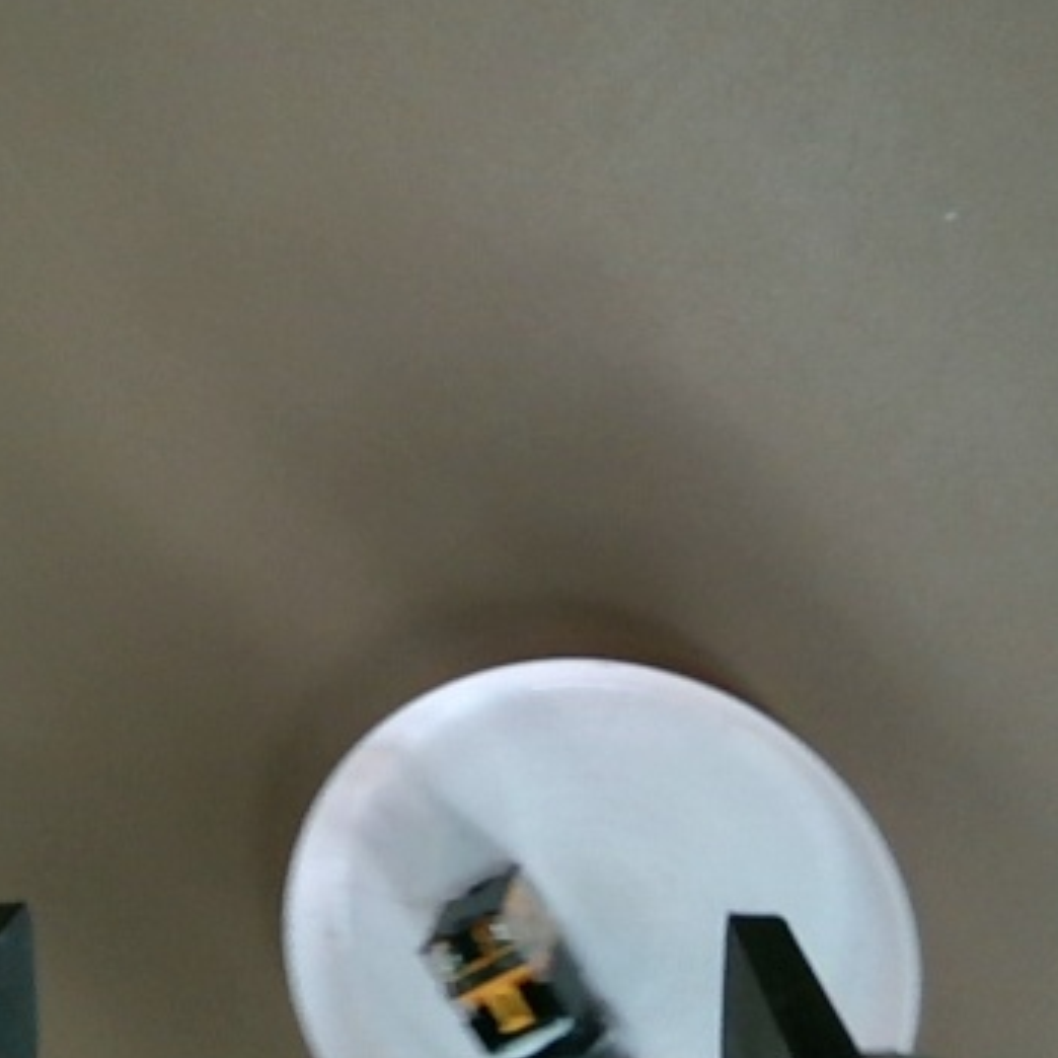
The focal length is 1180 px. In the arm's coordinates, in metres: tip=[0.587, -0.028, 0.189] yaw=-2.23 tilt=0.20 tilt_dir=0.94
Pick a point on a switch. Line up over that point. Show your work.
Switch: at (524, 998)
Spot straight below the gripper: (554, 634)
Error right in the picture ≈ -0.005 m
Error up in the picture ≈ -0.099 m
Picture right, in the arm's axes = (cos(yaw), sin(yaw)) = (cos(-2.23), sin(-2.23)) = (-0.612, -0.790)
Picture up, in the arm's axes = (-sin(yaw), cos(yaw)) = (0.790, -0.612)
Move = error right × picture right + error up × picture up = -0.005 × (-0.612, -0.790) + (-0.099) × (0.790, -0.612) = (-0.075, 0.065) m
Goal = tip + move = (0.587, -0.028) + (-0.075, 0.065) = (0.512, 0.037) m
Distance to move = √((-0.075)² + 0.065²) = 0.099 m
Lined up before the move (within 0.02 m)? 0.099 ≥ 0.02, so no
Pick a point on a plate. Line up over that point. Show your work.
Plate: at (703, 813)
Spot straight below the gripper: (554, 634)
Error right in the picture ≈ 0.044 m
Error up in the picture ≈ -0.051 m
Picture right, in the arm's axes = (cos(yaw), sin(yaw)) = (cos(-2.23), sin(-2.23)) = (-0.612, -0.790)
Picture up, in the arm's axes = (-sin(yaw), cos(yaw)) = (0.790, -0.612)
Move = error right × picture right + error up × picture up = 0.044 × (-0.612, -0.790) + (-0.051) × (0.790, -0.612) = (-0.067, -0.004) m
Goal = tip + move = (0.587, -0.028) + (-0.067, -0.004) = (0.520, -0.032) m
Distance to move = √((-0.067)² + (-0.004)²) = 0.067 m
Lined up before the move (within 0.02 m)? 0.067 ≥ 0.02, so no
